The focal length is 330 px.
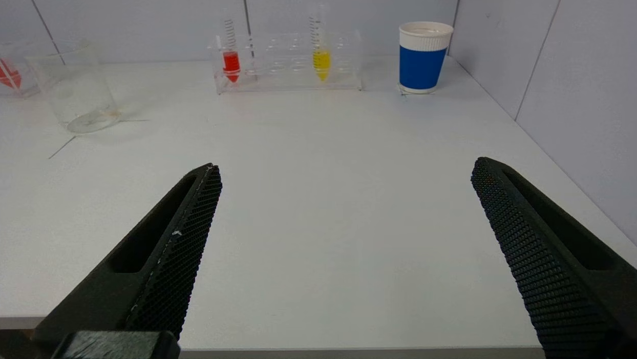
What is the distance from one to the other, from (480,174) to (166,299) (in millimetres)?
107

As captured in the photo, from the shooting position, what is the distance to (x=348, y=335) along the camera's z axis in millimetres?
224

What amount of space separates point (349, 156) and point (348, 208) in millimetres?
90

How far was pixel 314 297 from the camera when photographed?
9.73 inches

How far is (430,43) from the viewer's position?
1.530ft

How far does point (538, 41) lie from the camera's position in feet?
1.305

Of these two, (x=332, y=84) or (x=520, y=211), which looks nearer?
(x=520, y=211)

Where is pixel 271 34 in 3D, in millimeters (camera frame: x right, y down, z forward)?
(-94, -286, 664)

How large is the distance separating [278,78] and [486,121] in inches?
12.89

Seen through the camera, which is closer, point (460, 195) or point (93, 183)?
point (460, 195)

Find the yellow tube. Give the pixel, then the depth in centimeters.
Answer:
(322, 63), 52.5 centimeters

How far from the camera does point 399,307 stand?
0.783 ft

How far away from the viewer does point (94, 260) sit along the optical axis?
28.2 cm

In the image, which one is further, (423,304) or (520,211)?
(423,304)

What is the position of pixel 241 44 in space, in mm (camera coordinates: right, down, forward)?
(-154, -271, 677)

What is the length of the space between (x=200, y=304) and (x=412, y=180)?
236mm

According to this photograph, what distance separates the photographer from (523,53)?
1.405 ft

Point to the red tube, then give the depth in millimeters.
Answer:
(230, 63), 539 millimeters

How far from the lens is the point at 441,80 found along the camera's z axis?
1.861ft
